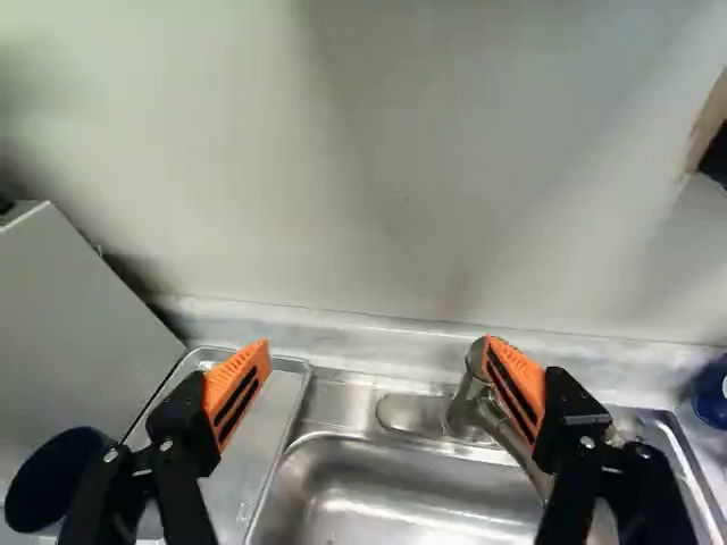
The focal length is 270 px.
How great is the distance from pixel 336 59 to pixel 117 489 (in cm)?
28.7

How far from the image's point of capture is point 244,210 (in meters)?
0.334

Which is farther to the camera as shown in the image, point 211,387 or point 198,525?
point 211,387

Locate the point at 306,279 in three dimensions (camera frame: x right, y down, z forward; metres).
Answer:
(-0.101, -0.006, 0.406)

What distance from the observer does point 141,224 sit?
37.9 centimetres

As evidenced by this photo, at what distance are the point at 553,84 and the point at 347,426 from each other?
0.460m

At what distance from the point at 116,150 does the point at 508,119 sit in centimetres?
41.3

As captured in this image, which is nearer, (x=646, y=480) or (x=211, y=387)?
(x=646, y=480)

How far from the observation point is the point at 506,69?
20.2cm

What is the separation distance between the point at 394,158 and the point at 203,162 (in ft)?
0.690

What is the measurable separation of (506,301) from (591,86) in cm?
24.4

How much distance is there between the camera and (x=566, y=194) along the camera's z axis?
26.0 centimetres

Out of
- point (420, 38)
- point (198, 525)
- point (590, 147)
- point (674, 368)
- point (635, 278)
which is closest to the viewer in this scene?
point (198, 525)

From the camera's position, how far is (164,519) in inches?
3.18

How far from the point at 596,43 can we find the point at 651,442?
496 millimetres

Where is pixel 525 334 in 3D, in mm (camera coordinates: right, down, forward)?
(224, 75, 402)

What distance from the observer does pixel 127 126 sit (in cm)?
28.1

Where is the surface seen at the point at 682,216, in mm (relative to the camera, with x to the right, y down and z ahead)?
(299, -66, 255)

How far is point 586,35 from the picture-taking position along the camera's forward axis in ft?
0.594

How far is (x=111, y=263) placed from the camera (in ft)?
1.500

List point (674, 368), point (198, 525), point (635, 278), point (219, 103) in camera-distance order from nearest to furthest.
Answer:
point (198, 525)
point (219, 103)
point (635, 278)
point (674, 368)

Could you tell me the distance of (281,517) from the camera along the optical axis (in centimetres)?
39.0

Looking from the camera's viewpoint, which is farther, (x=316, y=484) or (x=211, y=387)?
(x=316, y=484)
